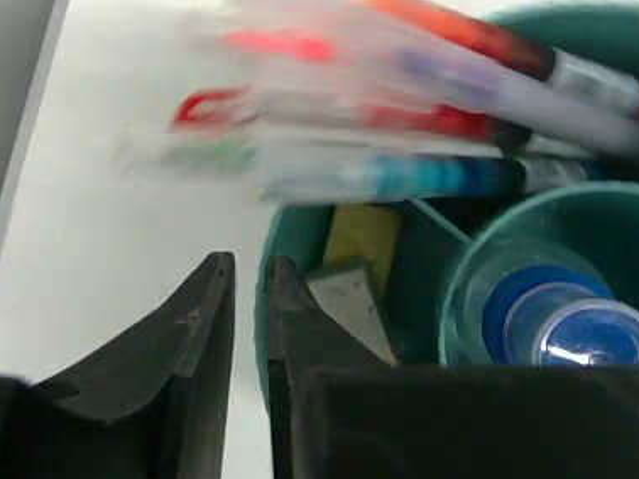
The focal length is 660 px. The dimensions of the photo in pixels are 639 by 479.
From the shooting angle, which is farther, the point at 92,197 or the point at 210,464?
the point at 92,197

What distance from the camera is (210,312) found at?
109mm

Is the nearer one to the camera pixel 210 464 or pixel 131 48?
pixel 210 464

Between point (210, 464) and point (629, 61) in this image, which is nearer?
point (210, 464)

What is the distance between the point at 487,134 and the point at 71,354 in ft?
0.636

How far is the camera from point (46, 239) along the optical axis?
0.901ft

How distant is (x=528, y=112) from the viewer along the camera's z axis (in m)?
0.161

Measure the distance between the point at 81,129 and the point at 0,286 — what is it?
0.077m

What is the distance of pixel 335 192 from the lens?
0.151 metres

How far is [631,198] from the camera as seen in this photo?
0.437 ft

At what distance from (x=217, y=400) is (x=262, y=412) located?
13.7 cm

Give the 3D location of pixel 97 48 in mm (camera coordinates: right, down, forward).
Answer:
(-95, -82, 272)

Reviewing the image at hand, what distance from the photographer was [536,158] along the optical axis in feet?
0.561

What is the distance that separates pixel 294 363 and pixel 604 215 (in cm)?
9.1

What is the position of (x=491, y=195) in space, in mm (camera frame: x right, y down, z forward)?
(43, -11, 171)

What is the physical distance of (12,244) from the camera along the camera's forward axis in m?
0.277

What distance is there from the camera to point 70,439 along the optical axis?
45mm

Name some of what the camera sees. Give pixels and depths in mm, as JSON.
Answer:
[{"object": "tan eraser", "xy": [357, 254], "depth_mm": 200}, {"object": "blue-capped bottle", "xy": [568, 327], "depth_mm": 126}]
